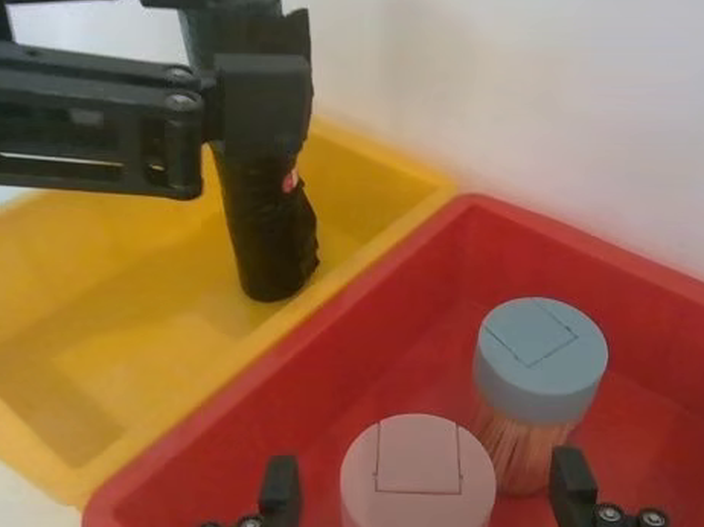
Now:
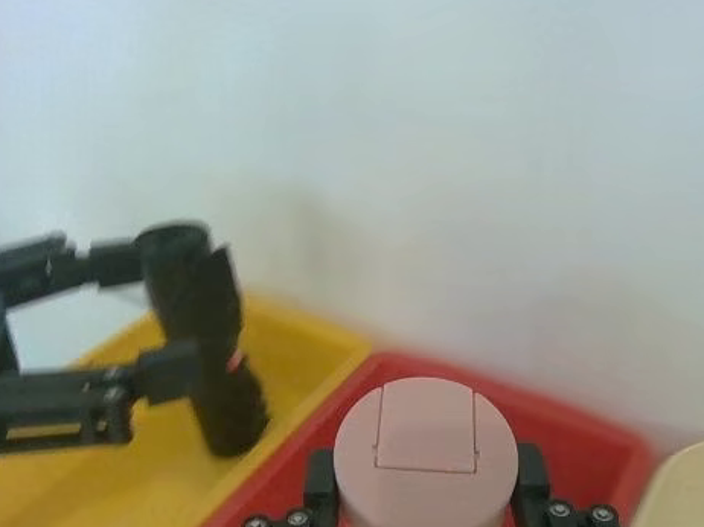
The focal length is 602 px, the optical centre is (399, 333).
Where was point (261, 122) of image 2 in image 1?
out of view
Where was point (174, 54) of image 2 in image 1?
out of view
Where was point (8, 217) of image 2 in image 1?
hidden
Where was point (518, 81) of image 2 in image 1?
out of view
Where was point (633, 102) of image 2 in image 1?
out of view
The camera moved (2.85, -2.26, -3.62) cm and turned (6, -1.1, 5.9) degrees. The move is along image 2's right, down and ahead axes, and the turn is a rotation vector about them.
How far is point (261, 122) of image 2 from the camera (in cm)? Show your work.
Match in image 1: out of view, so can't triangulate
Depth by eye ≈ 34.3 cm
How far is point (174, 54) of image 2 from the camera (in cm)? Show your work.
Match in image 1: out of view, so can't triangulate
Depth by eye ≈ 34.5 cm
